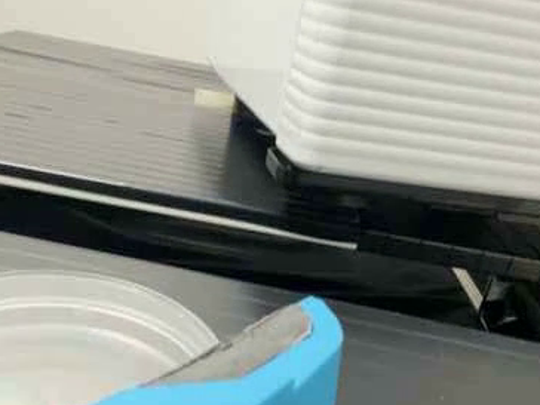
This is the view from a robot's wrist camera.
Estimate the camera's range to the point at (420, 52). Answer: 0.282 m
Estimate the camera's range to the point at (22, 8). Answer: 0.873 m
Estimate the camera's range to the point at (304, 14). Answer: 0.296 m
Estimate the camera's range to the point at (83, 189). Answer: 0.357 m
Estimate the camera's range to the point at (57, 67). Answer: 0.635 m
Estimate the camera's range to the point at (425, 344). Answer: 0.249 m
